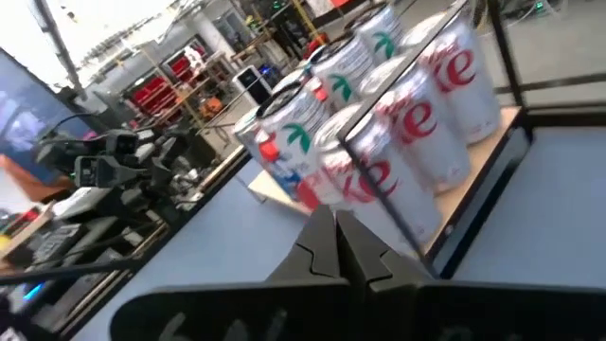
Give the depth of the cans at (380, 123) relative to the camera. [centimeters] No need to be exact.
22
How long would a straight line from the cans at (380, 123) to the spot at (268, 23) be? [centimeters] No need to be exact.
395
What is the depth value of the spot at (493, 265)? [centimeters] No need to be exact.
27
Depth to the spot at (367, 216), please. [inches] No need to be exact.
10
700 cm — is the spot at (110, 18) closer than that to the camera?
Yep
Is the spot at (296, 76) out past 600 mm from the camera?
Nope
